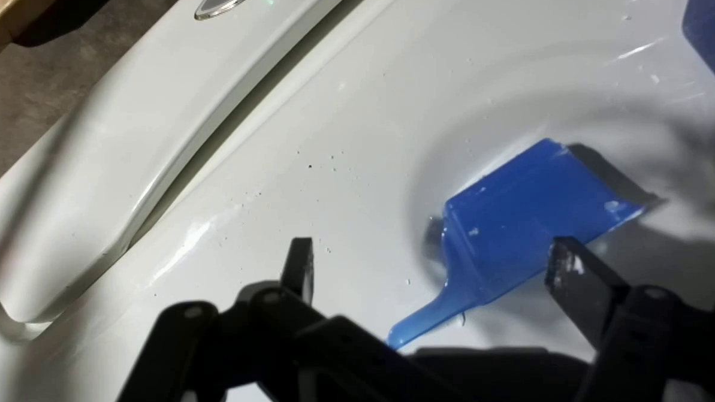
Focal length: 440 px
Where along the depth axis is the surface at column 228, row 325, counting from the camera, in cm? Somewhere near 11.2 centimeters.
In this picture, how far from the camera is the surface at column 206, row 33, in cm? Estimated at 28.8 centimeters.
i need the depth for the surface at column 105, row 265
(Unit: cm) The surface at column 105, row 265 sits about 26.5 centimeters away.
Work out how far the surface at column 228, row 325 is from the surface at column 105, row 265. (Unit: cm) I get 19.5 centimeters.
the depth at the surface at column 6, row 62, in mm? Somewhere near 1233 millimeters.
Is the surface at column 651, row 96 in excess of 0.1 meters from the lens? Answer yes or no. yes
